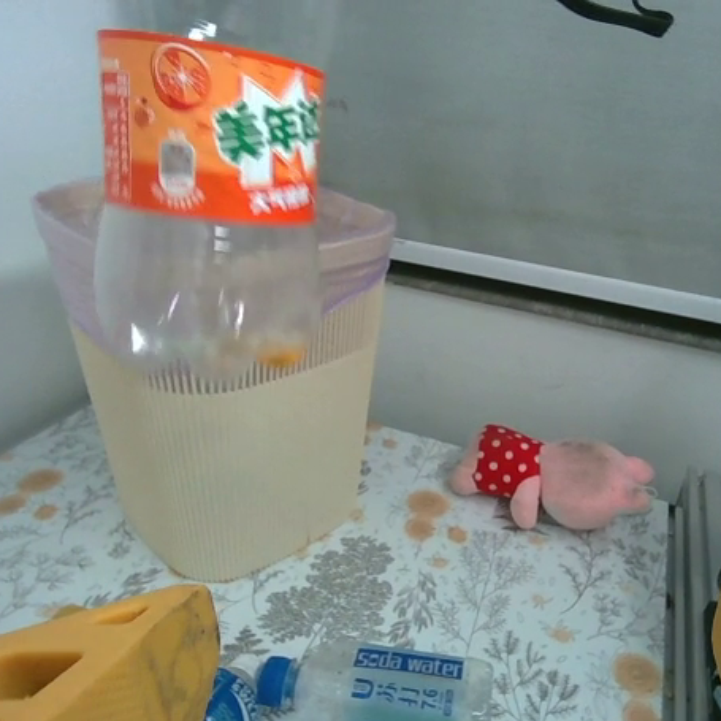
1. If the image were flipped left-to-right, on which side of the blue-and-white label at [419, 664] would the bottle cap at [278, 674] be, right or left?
Right
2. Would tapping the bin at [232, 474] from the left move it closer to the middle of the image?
Yes
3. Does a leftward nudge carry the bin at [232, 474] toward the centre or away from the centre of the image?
Away from the centre
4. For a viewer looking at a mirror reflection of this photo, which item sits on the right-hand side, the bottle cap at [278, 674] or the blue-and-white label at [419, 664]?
The bottle cap
